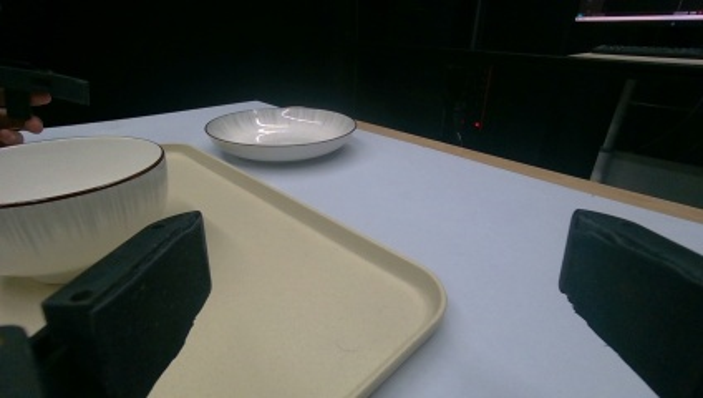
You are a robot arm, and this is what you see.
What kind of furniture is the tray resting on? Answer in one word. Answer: Table
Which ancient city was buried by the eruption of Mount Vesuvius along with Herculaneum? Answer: Pompeii was buried along with Herculaneum when Mount Vesuvius erupted in AD 79.
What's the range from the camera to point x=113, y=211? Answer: Its depth is about 183 millimeters.
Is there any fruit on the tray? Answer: No, there is no fruit to be seen on the tray.
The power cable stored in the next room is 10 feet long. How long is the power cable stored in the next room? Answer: The power cable stored in the next room is 10 feet long.
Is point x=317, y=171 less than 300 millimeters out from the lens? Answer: No
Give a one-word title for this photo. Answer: Tableware
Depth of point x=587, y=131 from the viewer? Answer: The camera is 1463 millimeters from point x=587, y=131.
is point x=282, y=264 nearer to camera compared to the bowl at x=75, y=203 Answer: No
